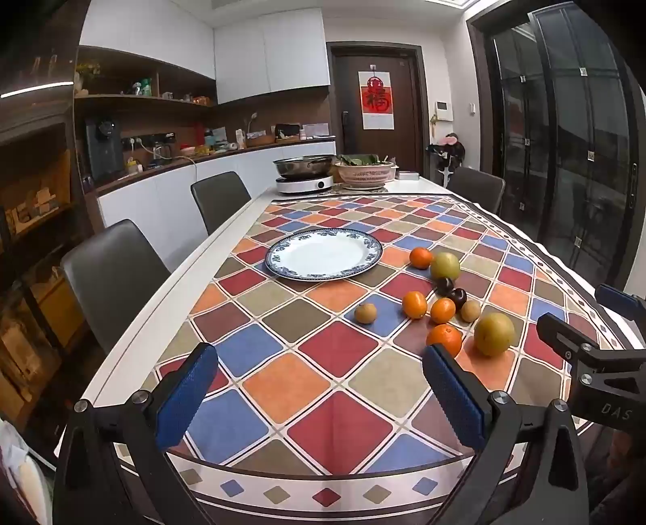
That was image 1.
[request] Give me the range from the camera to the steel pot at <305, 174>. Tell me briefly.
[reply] 37.3 inches, roughly.
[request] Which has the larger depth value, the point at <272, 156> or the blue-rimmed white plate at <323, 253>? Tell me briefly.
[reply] The point at <272, 156> lies farther out.
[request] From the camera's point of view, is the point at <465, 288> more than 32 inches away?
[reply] No.
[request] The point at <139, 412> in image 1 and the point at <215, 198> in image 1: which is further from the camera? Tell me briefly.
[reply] The point at <215, 198> in image 1, by depth.
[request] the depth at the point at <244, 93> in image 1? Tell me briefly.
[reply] 65.5 inches.
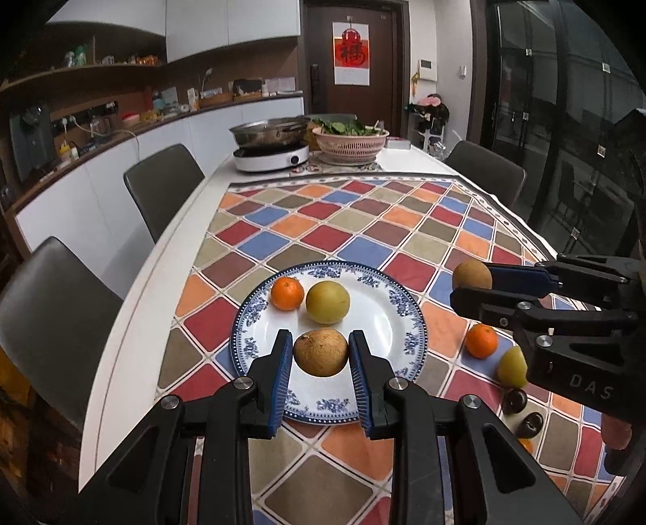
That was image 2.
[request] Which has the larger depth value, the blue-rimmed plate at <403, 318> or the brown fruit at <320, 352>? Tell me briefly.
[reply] The blue-rimmed plate is further.
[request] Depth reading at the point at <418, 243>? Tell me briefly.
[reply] Close to 15.8 inches.
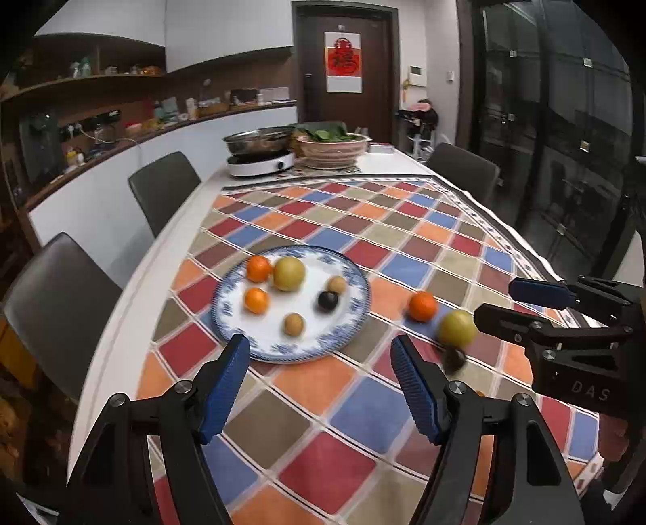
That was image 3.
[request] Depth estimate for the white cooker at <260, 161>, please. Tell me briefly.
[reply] Close to 28.6 inches.
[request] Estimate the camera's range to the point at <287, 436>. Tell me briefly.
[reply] About 7.9 inches.
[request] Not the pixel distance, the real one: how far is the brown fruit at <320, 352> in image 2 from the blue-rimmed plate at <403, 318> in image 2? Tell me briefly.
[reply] That's roughly 7.6 inches.
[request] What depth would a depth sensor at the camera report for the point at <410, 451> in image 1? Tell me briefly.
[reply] Maybe 6.1 inches.
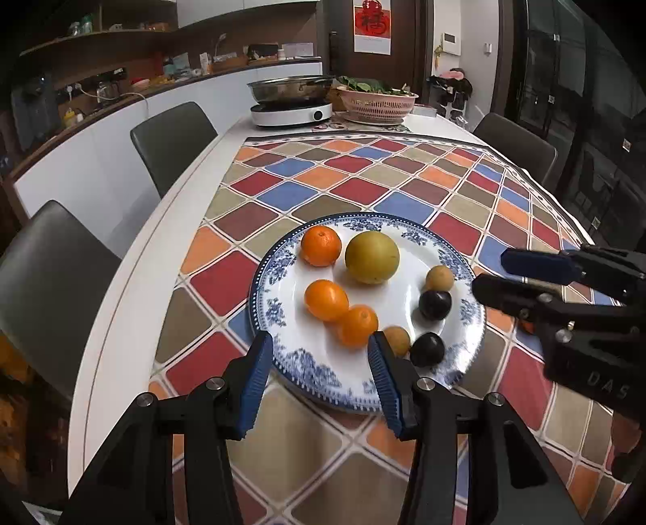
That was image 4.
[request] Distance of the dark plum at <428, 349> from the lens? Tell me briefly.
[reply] It's 6.4 inches away.
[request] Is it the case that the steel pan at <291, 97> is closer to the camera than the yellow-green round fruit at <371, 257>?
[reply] No.
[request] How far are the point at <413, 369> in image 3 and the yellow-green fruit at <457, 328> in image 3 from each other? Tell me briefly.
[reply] 7.6 inches or so.
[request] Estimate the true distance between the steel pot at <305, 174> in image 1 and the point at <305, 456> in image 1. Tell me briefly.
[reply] Roughly 37.9 inches.
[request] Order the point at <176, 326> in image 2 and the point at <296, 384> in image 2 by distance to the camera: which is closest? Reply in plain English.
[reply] The point at <296, 384> in image 2, by the look of it.
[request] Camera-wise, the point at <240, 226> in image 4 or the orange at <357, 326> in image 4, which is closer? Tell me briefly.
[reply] The nearer one is the orange at <357, 326> in image 4.
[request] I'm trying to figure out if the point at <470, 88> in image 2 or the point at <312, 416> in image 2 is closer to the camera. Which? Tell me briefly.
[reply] I'd say the point at <312, 416> in image 2.
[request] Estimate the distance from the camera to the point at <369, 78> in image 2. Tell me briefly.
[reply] Estimated at 68.0 inches.
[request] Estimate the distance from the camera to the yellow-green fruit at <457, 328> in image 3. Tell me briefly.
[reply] Somewhere near 9.6 inches.
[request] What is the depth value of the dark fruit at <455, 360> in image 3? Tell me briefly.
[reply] About 9.1 inches from the camera.
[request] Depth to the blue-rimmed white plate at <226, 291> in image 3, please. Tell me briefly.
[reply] 13.5 inches, roughly.
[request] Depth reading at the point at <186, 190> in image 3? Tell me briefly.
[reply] Looks like 33.6 inches.
